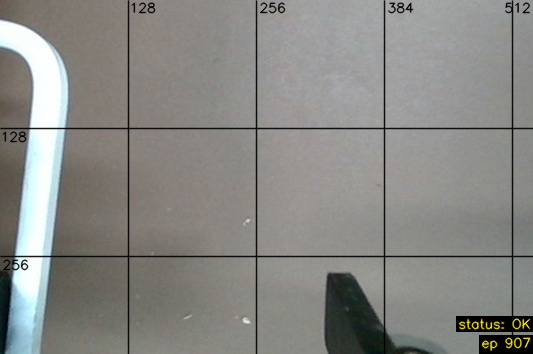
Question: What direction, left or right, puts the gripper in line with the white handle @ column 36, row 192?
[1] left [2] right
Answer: 1

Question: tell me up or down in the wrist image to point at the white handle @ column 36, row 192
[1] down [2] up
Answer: 2

